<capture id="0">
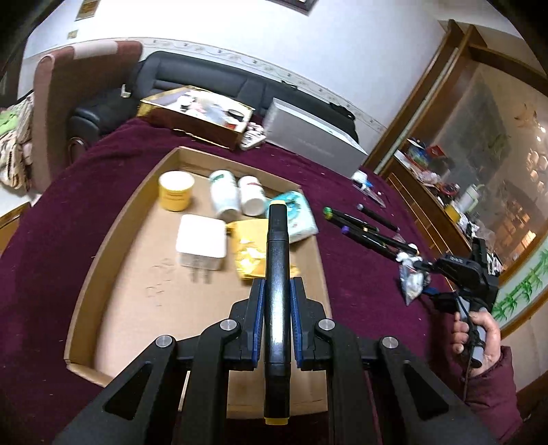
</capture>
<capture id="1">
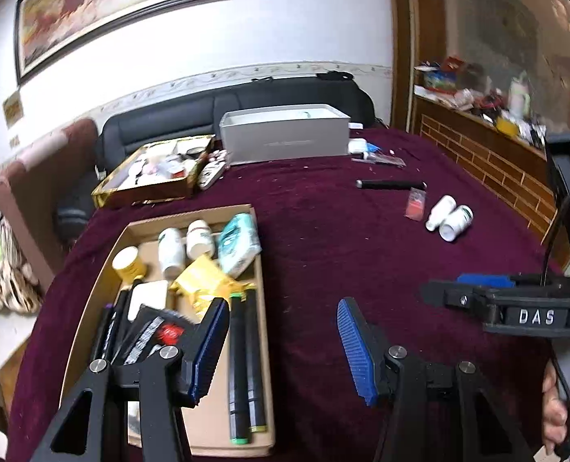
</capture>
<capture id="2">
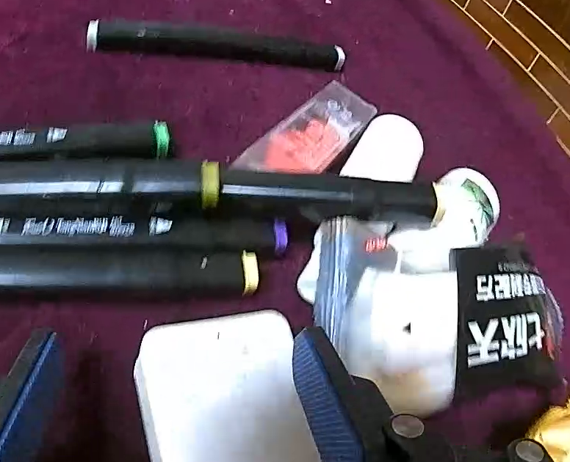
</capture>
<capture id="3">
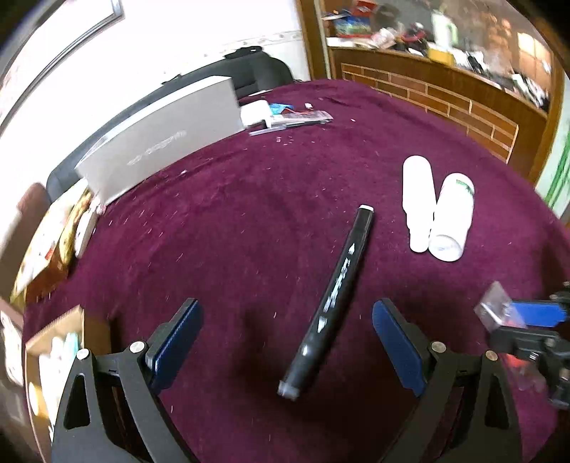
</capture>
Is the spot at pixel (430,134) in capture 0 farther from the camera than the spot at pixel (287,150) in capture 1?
yes
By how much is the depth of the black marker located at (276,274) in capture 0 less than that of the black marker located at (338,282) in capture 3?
2.1 centimeters
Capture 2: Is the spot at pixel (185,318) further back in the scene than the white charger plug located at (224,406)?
yes
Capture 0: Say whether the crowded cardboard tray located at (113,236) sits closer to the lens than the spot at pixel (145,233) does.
yes
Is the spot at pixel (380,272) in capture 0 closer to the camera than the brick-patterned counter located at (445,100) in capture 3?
yes
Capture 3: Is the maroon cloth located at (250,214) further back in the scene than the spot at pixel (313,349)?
yes
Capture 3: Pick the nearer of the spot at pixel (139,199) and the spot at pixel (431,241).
the spot at pixel (431,241)
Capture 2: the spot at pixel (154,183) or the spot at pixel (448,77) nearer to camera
the spot at pixel (154,183)
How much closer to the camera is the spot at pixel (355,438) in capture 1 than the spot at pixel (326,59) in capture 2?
10.4 centimeters
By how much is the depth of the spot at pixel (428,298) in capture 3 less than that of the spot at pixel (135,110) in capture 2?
6.4 centimeters
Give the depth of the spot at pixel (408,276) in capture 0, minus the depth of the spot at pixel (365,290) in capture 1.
5.2 centimeters
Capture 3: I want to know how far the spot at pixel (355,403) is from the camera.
about 9.7 centimeters
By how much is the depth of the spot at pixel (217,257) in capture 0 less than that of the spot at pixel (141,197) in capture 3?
9.0 centimeters
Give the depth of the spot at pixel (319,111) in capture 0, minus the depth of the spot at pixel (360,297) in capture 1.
112.9 centimeters
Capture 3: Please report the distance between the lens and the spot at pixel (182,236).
about 20.5 centimeters
